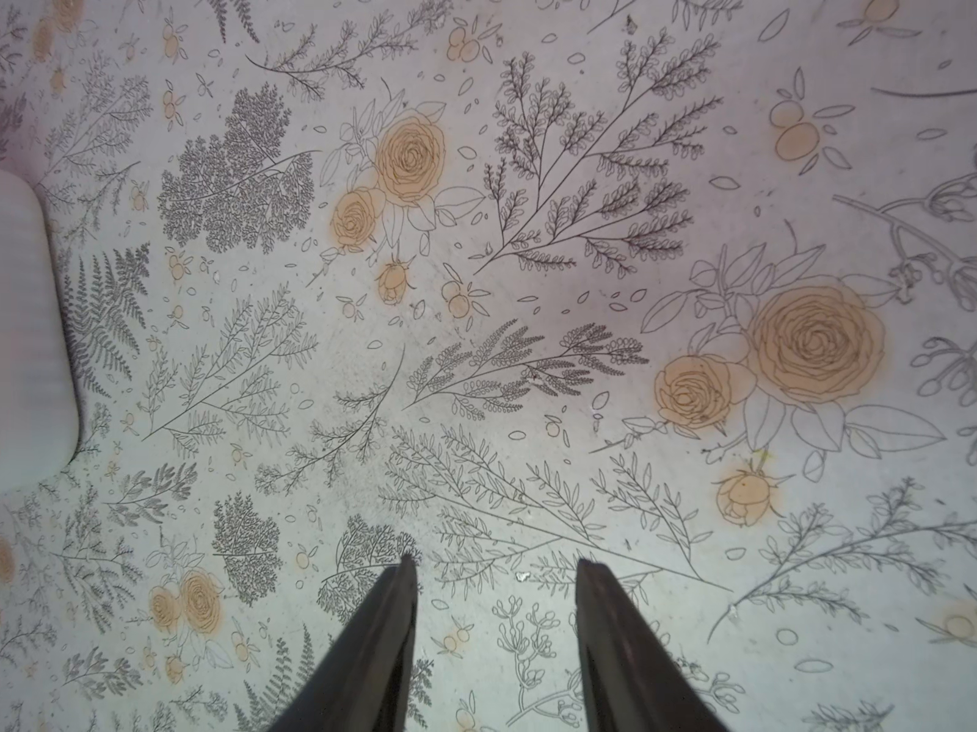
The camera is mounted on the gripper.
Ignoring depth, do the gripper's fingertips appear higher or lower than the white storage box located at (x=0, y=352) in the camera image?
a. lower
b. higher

a

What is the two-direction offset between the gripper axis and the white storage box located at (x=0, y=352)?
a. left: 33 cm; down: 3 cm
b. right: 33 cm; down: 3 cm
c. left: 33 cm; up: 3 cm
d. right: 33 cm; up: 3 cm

a

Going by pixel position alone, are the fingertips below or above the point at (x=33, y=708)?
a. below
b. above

b

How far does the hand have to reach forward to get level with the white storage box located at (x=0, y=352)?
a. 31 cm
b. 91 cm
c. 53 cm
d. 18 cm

d

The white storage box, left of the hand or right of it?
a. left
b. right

a

